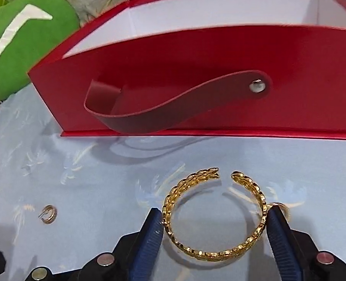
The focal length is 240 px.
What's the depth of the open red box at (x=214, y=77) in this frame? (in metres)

Close to 0.159 m.

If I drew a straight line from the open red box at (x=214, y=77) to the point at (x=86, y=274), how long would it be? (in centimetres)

About 14.0 cm apart.

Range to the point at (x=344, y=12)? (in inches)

I'd estimate 6.9 in.

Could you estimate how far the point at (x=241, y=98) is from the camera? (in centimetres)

Roughly 16.3 cm.

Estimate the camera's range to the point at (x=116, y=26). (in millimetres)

It's about 352 mm away.

